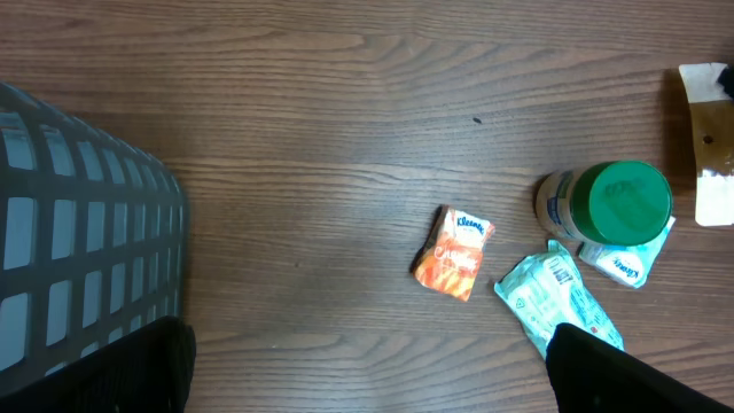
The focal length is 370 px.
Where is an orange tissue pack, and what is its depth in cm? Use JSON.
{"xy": [450, 262], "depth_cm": 32.7}
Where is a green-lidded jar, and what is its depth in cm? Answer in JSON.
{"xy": [604, 201], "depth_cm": 27.7}
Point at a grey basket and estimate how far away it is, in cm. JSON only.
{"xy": [95, 204], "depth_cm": 19.2}
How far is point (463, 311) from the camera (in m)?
0.359
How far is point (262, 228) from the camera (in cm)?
35.1
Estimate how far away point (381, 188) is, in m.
0.355
